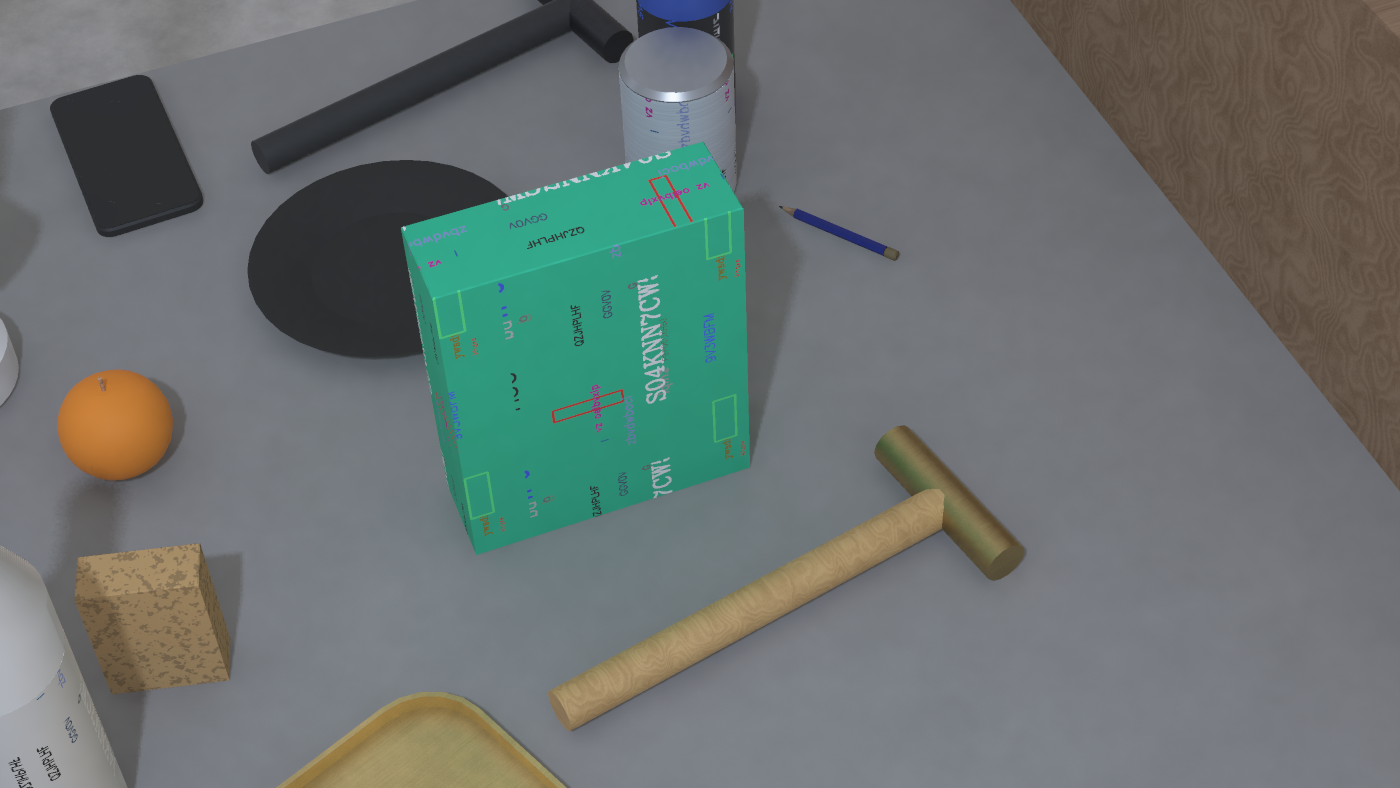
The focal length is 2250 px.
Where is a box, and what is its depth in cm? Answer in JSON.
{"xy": [153, 618], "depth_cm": 121.3}
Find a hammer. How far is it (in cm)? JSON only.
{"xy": [804, 579], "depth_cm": 126.9}
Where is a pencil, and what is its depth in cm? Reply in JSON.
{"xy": [843, 233], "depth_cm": 148.2}
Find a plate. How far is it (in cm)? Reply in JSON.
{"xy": [354, 254], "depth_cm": 148.6}
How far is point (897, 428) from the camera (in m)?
1.338
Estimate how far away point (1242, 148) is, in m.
1.385
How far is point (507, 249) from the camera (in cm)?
118.2
